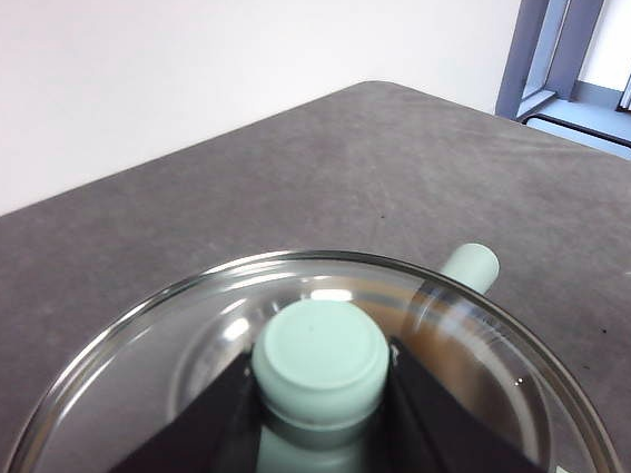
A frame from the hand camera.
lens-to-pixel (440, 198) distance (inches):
24.2
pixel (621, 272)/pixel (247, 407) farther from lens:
pixel (621, 272)
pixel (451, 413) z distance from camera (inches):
3.3
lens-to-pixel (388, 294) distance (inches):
7.1
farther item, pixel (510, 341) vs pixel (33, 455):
pixel (510, 341)
